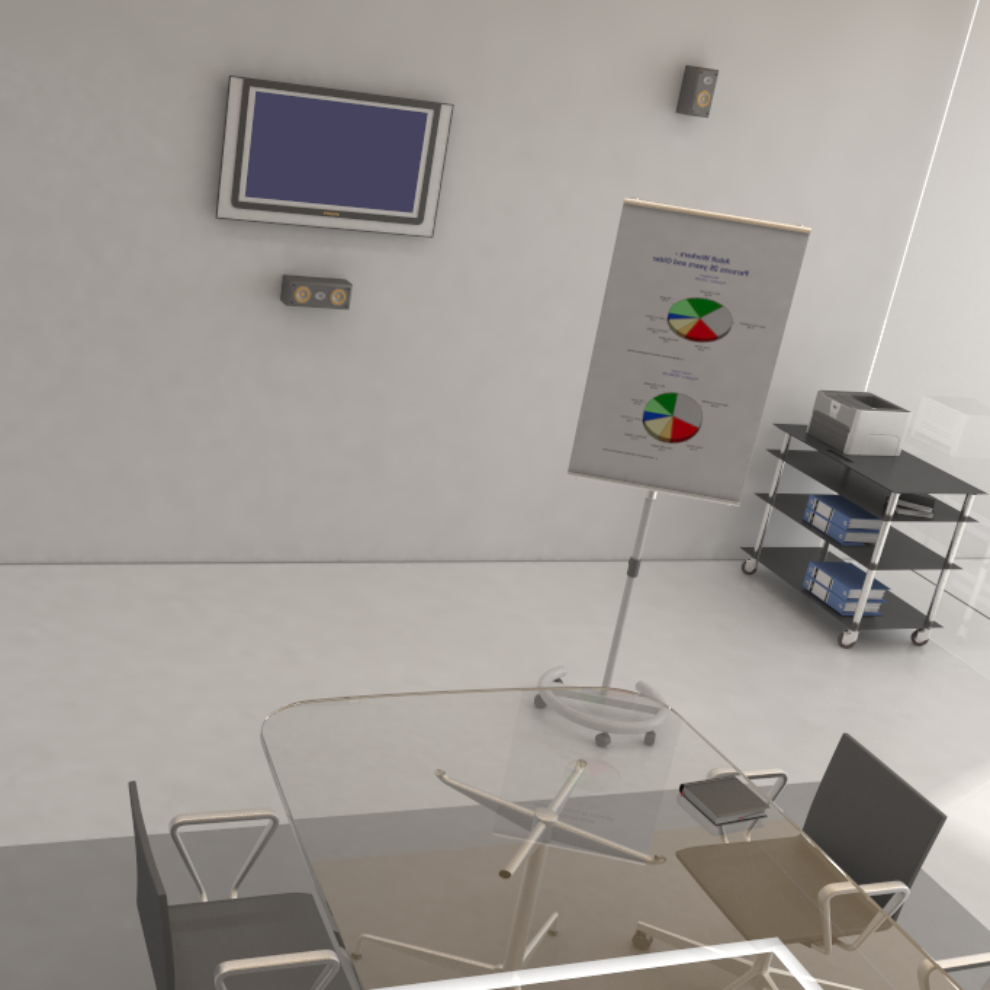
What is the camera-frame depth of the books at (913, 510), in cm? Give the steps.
Opposite edges: (895, 506), (933, 516)
Actual size across the line of sight: about 18.8 cm
Size in pixels = sqrt((933 - 895)^2 + (516 - 506)^2) = 39 px
Focal length: about 1290 px
Distance = focal length * actual size / size in pixels = 1290 * 18.8 / 39 = 621.8 cm
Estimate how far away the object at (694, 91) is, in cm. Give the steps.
Opposite edges: (702, 67), (691, 115)
Actual size across the line of sight: about 23.1 cm
Size in pixels = sqrt((702 - 691)^2 + (115 - 67)^2) = 49 px
Distance = focal length * actual size / size in pixels = 1290 * 23.1 / 49 = 608.1 cm
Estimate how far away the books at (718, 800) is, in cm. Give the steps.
Opposite edges: (679, 786), (768, 806)
Actual size across the line of sight: about 24.8 cm
Size in pixels = sqrt((768 - 679)^2 + (806 - 786)^2) = 91 px
Distance = focal length * actual size / size in pixels = 1290 * 24.8 / 91 = 351.6 cm
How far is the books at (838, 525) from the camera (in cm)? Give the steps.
Opposite edges: (804, 518), (878, 534)
Actual size across the line of sight: about 38.8 cm
Size in pixels = sqrt((878 - 804)^2 + (534 - 518)^2) = 76 px
Distance = focal length * actual size / size in pixels = 1290 * 38.8 / 76 = 658.6 cm
